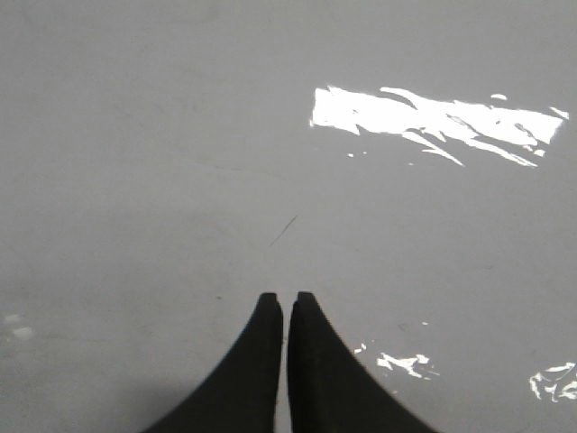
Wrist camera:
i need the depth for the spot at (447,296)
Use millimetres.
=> Approx. 195 millimeters.
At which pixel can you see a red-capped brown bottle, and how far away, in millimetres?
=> I can't see the red-capped brown bottle here.
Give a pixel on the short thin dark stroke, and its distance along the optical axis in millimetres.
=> (282,232), 195 millimeters
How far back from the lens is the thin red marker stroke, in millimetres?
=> The camera can't see the thin red marker stroke from here.
